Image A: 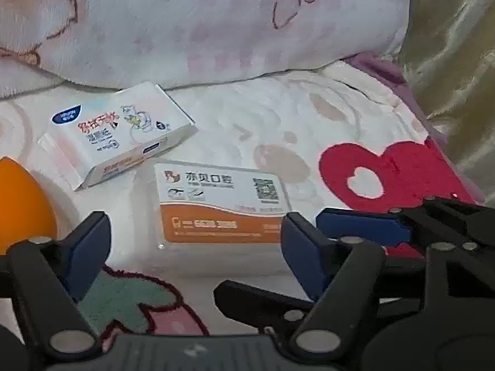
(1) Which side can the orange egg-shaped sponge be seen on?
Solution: left
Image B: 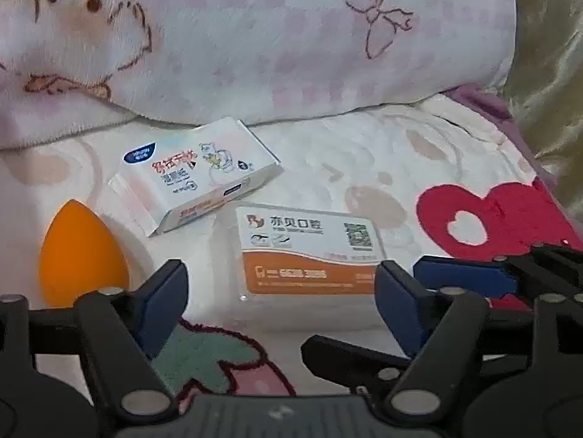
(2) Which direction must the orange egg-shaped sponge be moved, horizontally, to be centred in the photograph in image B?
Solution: right
